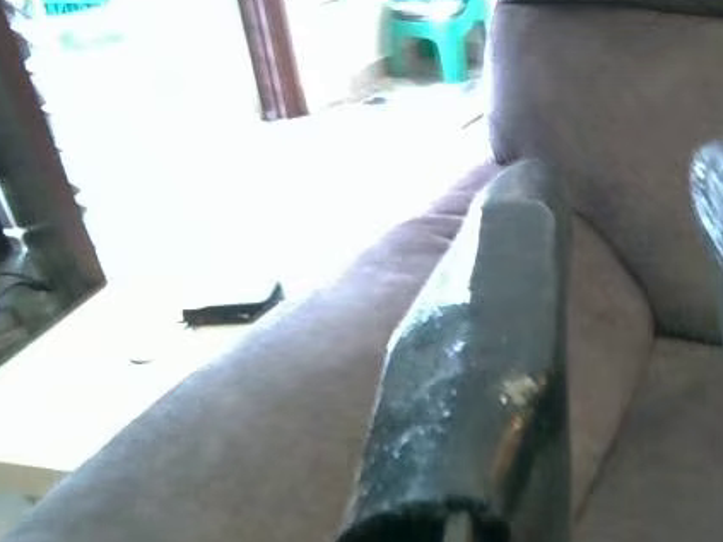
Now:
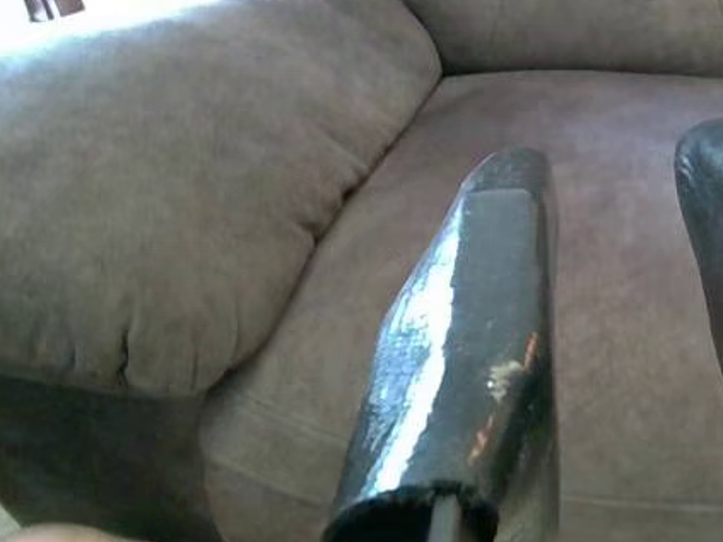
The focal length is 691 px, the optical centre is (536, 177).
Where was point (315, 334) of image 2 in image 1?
out of view
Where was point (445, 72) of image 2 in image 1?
[659, 337]
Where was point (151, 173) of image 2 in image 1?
out of view
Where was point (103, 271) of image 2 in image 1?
out of view
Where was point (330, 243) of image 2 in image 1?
out of view
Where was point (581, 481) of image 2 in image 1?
out of view
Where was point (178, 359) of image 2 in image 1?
out of view
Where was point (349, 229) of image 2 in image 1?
out of view
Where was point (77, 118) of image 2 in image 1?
out of view
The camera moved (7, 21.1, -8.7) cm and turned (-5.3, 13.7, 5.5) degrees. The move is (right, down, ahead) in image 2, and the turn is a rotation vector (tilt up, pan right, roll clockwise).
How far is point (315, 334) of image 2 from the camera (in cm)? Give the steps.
In image 1: out of view, so can't triangulate
Estimated depth ≈ 43.1 cm
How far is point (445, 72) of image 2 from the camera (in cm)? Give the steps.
In image 1: (659, 337)
Lens distortion: small
Corrected for the turn = (659, 337) rotated by (5.3, -13.7, -5.5) degrees = (503, 264)
Parallax in y = 264 - 72 = 192 px
Pixels from centre = 264 - 177 = 87 px
Depth = (focal length * move down - pixels from centre * move ahead) / parallax = (691 * 21.1 - 87 * (-8.7)) / 192 = (14580.1 - (-756.9)) / 192 = 15337 / 192 = 79.9 cm
